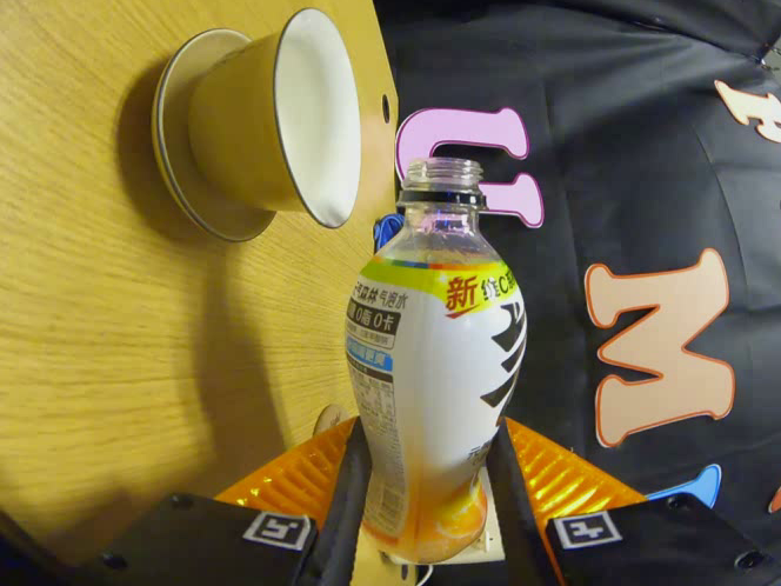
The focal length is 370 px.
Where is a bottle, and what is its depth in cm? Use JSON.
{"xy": [435, 327], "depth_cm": 8.9}
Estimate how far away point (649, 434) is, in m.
0.491
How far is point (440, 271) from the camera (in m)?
0.094
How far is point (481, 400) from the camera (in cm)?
9.5
